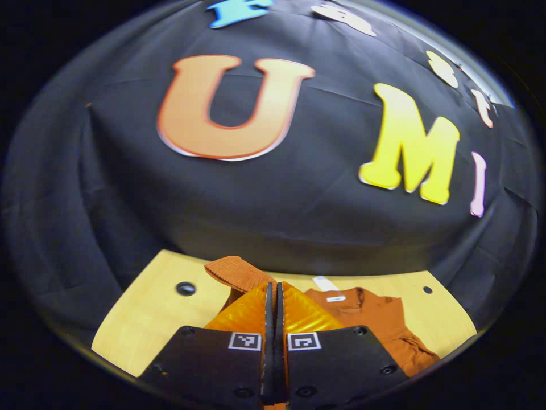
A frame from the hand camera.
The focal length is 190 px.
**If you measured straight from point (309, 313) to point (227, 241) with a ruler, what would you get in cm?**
~36.7cm

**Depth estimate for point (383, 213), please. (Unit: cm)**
Looks like 37.7cm.

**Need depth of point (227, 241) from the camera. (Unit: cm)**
It's about 42.7cm away.

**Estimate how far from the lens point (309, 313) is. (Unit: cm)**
Close to 8.7cm.

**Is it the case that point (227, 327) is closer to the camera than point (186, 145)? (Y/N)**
Y

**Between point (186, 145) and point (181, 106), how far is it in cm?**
About 10.4cm.

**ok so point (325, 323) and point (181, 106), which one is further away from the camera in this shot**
Looks like point (181, 106).

